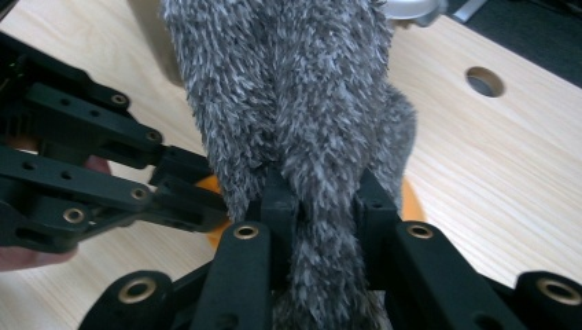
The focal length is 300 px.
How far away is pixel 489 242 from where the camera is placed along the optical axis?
26.0 cm

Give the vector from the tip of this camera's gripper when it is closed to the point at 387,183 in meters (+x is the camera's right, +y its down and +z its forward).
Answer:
(0.028, 0.001, 0.001)

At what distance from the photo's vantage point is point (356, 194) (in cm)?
8.2

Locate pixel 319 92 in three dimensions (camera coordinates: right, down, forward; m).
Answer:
(0.008, -0.020, 0.085)

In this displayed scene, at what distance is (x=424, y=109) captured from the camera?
0.325 m

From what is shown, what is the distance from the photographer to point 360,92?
0.281 feet

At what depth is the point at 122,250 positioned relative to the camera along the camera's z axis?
0.724ft

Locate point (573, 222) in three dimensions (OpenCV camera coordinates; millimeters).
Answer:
(268, 54, 281)

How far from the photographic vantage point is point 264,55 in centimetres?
9.6

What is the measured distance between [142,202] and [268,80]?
0.068m

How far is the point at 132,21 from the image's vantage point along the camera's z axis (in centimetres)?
33.0

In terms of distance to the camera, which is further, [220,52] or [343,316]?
[220,52]

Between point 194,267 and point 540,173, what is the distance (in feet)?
1.132

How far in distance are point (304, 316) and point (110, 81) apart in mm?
305

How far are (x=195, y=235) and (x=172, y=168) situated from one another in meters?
0.107

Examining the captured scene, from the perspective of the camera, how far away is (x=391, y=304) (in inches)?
2.89

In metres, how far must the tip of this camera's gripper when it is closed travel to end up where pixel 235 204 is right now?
0.033

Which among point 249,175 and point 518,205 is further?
point 518,205

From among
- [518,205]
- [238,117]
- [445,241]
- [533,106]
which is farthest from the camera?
[533,106]

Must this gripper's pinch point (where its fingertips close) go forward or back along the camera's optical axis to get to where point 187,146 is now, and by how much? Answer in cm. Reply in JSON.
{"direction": "forward", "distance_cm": 15.4}

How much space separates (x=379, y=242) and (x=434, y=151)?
0.255 meters

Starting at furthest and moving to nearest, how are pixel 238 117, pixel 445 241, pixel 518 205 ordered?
pixel 518 205 → pixel 238 117 → pixel 445 241

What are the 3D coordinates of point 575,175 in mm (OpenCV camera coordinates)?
(297, 11, 309)

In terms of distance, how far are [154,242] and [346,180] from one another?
0.641 ft

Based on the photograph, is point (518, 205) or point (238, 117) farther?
point (518, 205)

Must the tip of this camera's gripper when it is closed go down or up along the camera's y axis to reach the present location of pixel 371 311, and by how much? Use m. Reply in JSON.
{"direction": "down", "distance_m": 0.031}

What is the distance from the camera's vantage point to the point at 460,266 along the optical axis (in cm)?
6.0
